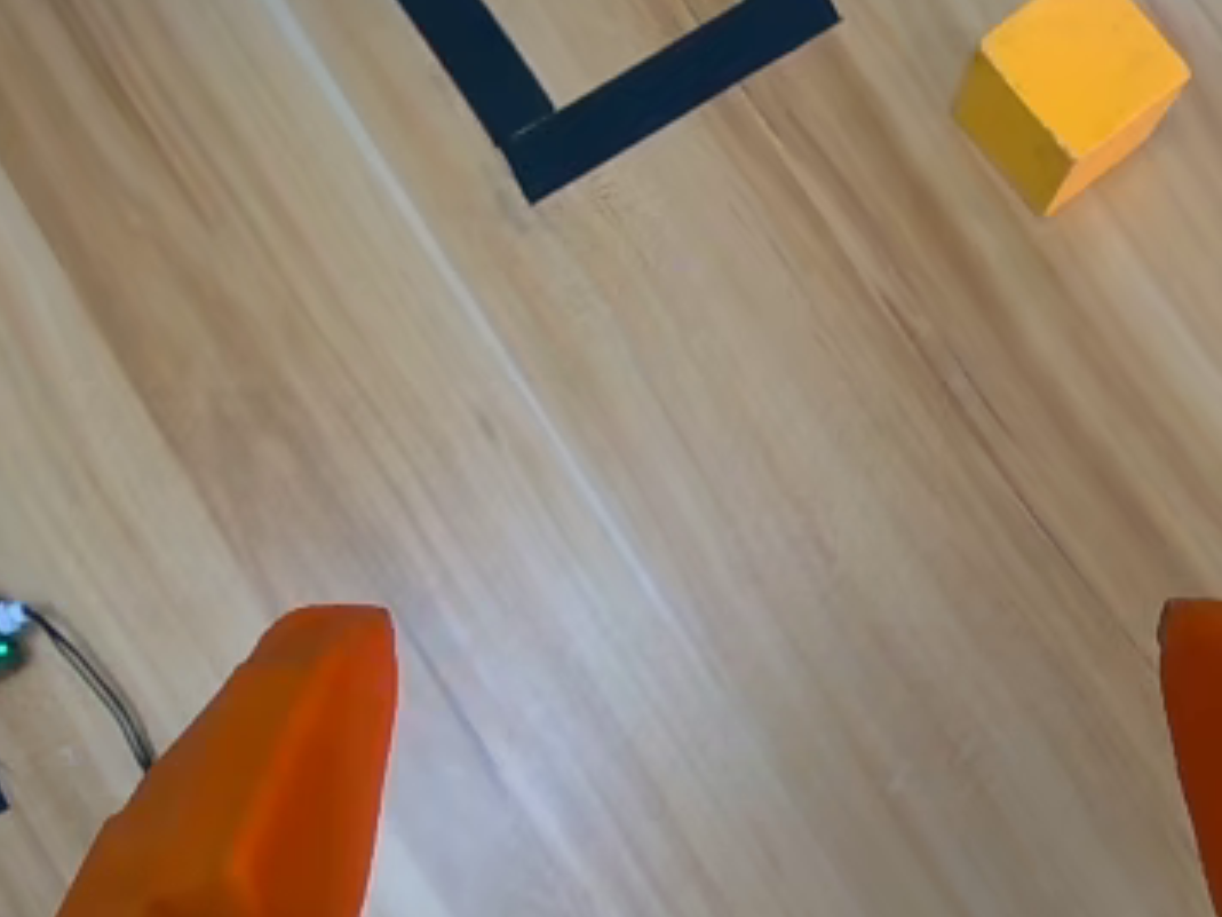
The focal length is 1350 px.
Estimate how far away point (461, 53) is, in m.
0.378
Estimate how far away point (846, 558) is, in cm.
36.3
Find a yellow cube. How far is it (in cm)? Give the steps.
Pixel: (1076, 80)
Edge pixels: (990, 154), (1145, 18)
Apparent size = √((1145 - 990)² + (154 - 18)²) = 206 px
Physical size ≈ 5.0 cm
Distance from the camera = focal length · physical size / apparent size = 1350 · 5.0 / 206 = 32.8 cm
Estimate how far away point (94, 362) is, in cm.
36.9
